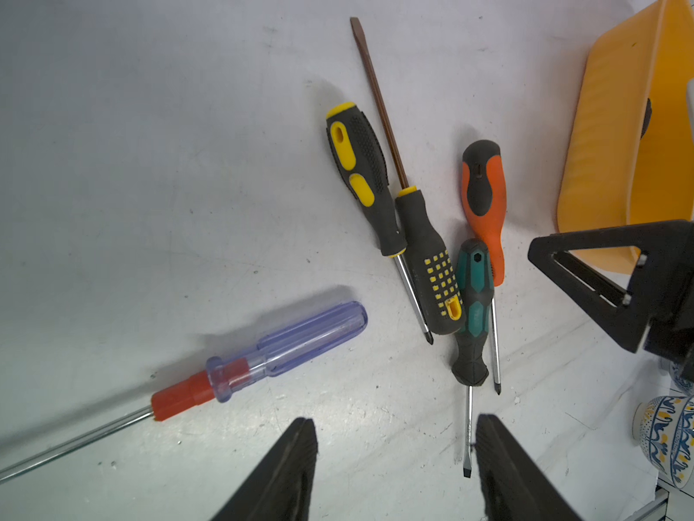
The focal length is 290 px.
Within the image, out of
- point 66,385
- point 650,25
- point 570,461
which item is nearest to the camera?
point 66,385

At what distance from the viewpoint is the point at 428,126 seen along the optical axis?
0.20 meters

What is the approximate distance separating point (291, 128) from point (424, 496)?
0.853 ft

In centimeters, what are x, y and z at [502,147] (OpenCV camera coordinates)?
(13.2, -8.9, 23.1)

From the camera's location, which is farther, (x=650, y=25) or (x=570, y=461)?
(x=570, y=461)

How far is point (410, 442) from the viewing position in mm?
210

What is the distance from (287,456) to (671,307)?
17.3 centimetres

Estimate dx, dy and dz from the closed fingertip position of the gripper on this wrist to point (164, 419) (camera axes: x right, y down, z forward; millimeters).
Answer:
(-89, 13, 42)

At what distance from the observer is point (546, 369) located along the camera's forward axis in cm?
28.2

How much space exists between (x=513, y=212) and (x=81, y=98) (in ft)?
0.91

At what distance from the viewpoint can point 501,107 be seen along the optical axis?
0.23m

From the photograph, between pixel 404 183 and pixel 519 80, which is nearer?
pixel 404 183

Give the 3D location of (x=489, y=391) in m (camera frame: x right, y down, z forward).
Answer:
(0.127, 0.109, 0.244)

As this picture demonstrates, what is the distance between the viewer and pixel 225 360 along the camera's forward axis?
148 mm

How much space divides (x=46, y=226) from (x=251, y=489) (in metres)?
0.12

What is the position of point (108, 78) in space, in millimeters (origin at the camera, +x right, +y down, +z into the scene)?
(-95, -69, 132)

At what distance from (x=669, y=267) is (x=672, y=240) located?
1.2 cm

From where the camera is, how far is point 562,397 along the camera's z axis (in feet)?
0.98

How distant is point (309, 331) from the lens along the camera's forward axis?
0.16m

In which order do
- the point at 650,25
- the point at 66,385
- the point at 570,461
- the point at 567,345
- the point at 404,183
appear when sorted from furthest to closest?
the point at 570,461 > the point at 567,345 > the point at 650,25 > the point at 404,183 > the point at 66,385

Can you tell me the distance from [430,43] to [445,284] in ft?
0.51

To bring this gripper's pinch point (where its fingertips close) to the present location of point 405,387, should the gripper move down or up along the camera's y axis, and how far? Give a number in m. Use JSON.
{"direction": "down", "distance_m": 0.034}

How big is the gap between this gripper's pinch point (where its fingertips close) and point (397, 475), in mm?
149

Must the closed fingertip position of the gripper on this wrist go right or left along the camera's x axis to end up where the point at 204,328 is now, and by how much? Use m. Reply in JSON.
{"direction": "left", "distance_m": 0.081}

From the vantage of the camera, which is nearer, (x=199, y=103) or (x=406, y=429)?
(x=199, y=103)

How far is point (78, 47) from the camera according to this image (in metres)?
0.13

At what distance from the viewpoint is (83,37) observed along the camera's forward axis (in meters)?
0.13
